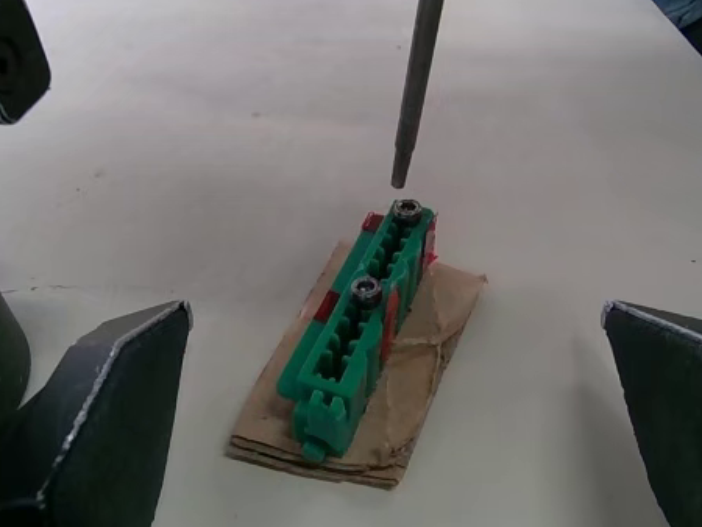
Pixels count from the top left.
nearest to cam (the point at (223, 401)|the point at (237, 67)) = the point at (223, 401)
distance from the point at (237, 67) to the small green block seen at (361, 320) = 117 millimetres
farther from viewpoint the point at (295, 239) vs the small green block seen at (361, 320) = the point at (295, 239)
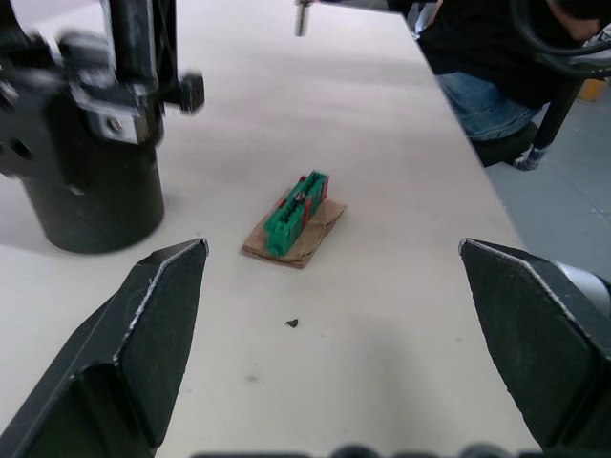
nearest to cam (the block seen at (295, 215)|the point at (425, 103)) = the block seen at (295, 215)
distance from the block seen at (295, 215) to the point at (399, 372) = 71 millimetres
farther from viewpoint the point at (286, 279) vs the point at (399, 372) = the point at (286, 279)
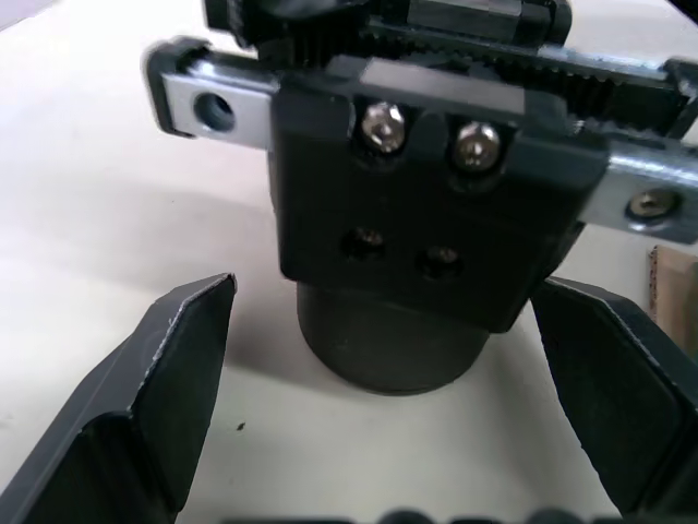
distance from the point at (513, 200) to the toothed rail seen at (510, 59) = 27 millimetres
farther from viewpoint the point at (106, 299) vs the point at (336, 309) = the point at (106, 299)
